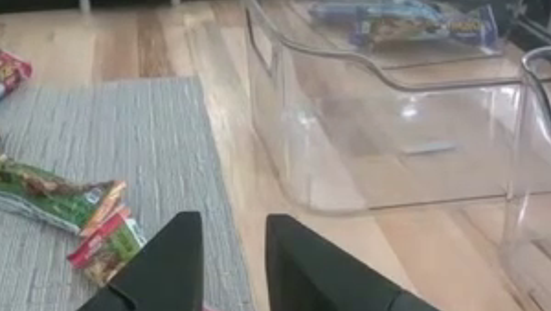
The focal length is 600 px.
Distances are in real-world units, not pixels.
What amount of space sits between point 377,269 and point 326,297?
261 mm

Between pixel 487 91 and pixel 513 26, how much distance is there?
30.0cm

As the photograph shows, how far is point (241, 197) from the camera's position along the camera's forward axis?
1.238ft

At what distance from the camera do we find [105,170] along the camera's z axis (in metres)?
0.392

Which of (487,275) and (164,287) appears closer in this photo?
(164,287)

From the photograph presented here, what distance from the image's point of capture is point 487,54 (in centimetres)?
59.0

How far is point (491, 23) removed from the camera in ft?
1.931

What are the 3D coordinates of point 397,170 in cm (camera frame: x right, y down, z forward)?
(7.5, 0.9, 39.5)

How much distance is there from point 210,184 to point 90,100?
0.519 ft

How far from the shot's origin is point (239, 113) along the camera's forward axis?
47.4 centimetres

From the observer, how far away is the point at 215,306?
29.5 centimetres

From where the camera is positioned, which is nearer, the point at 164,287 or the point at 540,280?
the point at 164,287

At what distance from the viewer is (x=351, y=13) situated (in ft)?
1.967

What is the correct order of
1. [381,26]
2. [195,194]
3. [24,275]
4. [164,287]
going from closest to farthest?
1. [164,287]
2. [24,275]
3. [195,194]
4. [381,26]

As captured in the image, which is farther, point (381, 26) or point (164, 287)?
point (381, 26)

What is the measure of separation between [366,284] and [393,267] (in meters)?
0.259

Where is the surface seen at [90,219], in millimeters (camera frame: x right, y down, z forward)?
(-104, 36, 327)

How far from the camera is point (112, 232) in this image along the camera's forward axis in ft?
1.025

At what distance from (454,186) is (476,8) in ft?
0.840

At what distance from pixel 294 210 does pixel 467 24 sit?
315mm

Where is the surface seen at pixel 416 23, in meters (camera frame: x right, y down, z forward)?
(0.130, -0.125, 0.586)

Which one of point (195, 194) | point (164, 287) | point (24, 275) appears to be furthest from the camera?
point (195, 194)

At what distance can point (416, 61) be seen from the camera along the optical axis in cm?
57.8
